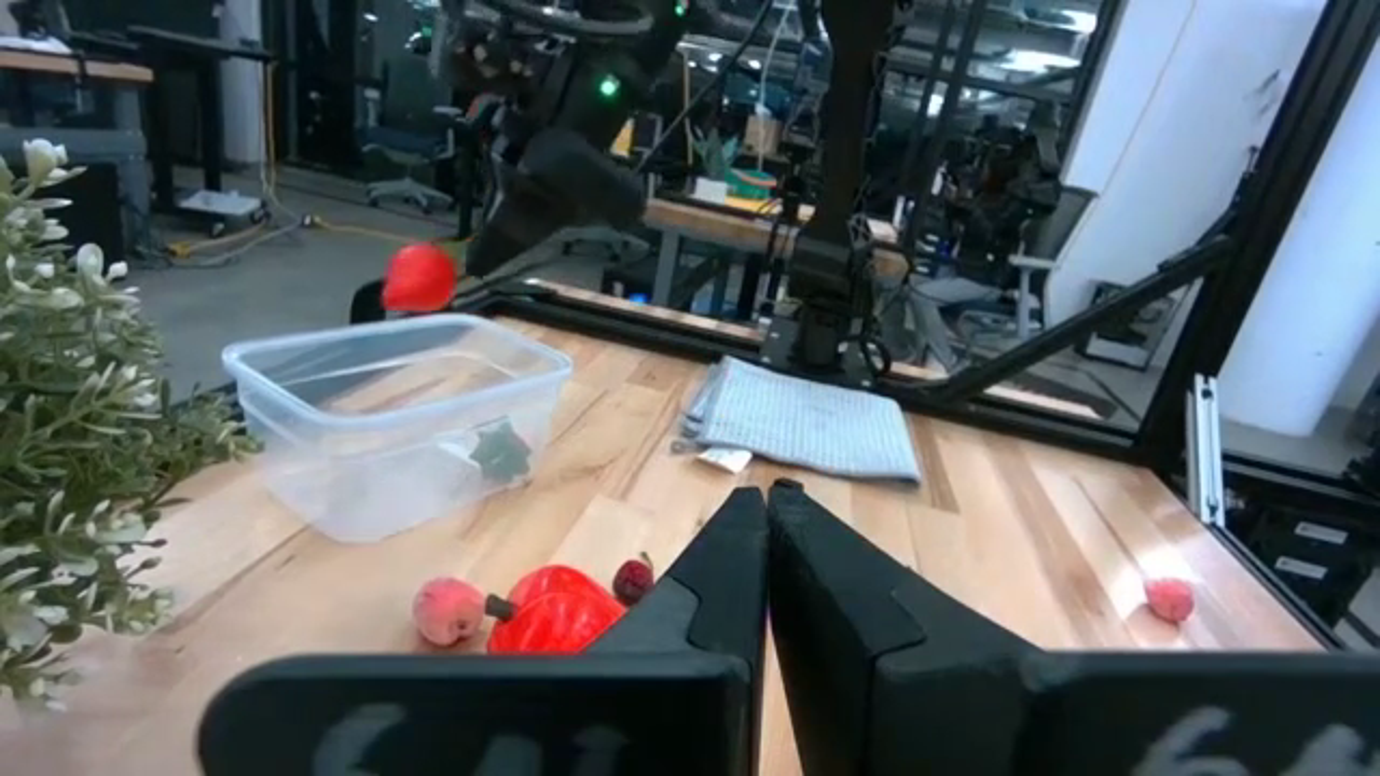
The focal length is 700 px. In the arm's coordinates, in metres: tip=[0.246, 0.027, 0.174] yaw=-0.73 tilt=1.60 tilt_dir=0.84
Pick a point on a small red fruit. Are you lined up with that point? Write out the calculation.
Small red fruit: at (630, 572)
Where the gripper would land, going straight down: below the picture
Error right in the picture ~ -0.013 m
Error up in the picture ~ 0.235 m
Picture right, in the arm's axes = (cos(yaw), sin(yaw)) = (cos(-0.73), sin(-0.73)) = (0.745, -0.667)
Picture up, in the arm's axes = (-sin(yaw), cos(yaw)) = (0.667, 0.745)
Move = error right * picture right + error up * picture up = -0.013 * (0.745, -0.667) + 0.235 * (0.667, 0.745) = (0.147, 0.184) m
Target = tip + move = (0.246, 0.027) + (0.147, 0.184) = (0.393, 0.211) m
Length of the move = sqrt(0.147**2 + 0.184**2) = 0.236 m
Lined up (within 0.02 m)? 0.236 >= 0.02, so no
